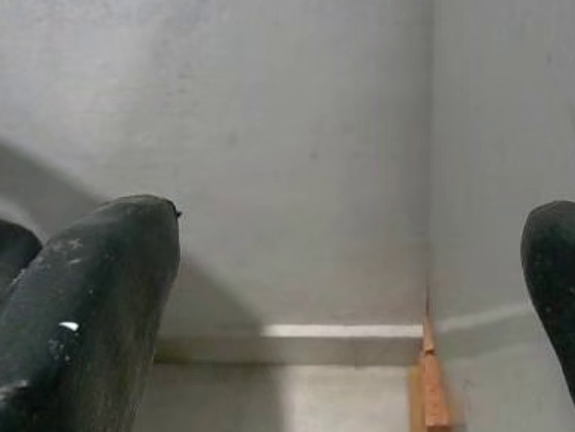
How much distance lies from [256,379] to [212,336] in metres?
0.10

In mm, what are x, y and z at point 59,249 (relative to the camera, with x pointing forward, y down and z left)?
(75, 4, 28)

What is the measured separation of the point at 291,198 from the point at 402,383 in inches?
14.14

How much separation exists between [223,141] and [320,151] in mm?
110

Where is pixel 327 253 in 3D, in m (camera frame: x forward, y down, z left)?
(0.796, 0.050, -0.052)

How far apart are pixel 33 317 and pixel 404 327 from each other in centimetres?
84.7

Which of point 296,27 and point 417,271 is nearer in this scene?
point 296,27

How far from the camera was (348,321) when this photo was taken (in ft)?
2.90

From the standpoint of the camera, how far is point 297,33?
588 mm

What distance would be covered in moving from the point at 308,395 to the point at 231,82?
507 millimetres

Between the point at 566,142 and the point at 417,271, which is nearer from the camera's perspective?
the point at 566,142

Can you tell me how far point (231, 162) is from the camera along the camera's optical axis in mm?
710

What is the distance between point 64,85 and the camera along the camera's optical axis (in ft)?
2.18

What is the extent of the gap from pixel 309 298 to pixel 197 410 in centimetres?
25.6

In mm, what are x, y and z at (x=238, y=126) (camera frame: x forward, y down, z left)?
(674, -100, 55)

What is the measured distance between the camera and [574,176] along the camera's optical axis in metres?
0.23

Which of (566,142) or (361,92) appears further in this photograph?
(361,92)

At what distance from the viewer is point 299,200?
0.74 meters

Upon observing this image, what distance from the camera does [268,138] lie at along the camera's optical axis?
2.231ft

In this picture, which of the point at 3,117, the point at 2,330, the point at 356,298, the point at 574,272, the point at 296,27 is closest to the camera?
the point at 2,330

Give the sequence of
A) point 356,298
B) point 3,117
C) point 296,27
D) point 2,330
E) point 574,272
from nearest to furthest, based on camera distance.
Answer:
point 2,330
point 574,272
point 296,27
point 3,117
point 356,298

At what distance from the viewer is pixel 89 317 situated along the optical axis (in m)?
0.07

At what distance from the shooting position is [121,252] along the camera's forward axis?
0.08 metres
